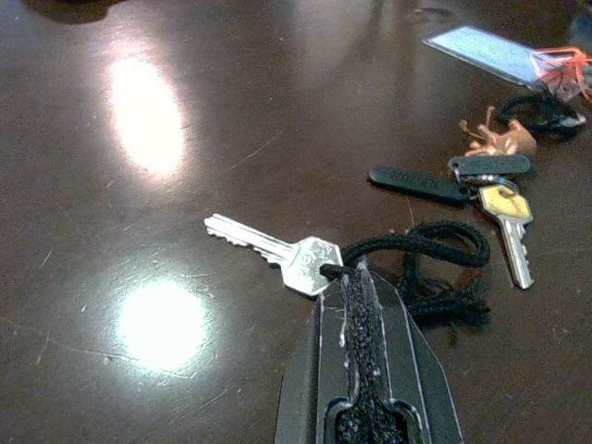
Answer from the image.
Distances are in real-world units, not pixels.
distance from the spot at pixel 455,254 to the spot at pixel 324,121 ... 4.2 in
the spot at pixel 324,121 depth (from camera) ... 7.4 in
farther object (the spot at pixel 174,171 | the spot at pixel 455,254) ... the spot at pixel 174,171
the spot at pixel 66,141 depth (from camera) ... 6.5 in
